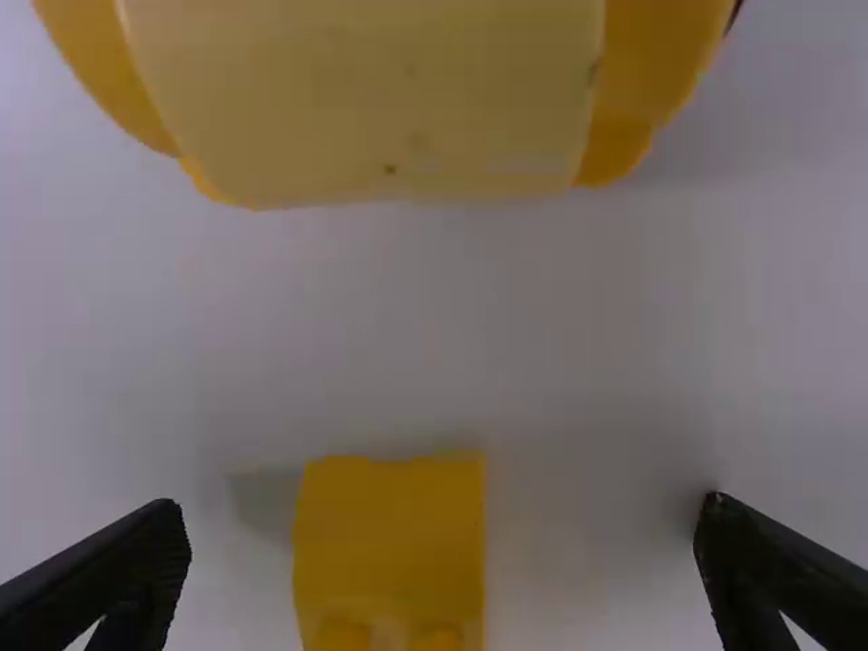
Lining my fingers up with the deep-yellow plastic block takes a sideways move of 0.8 cm left.
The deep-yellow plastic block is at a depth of 8.1 cm.
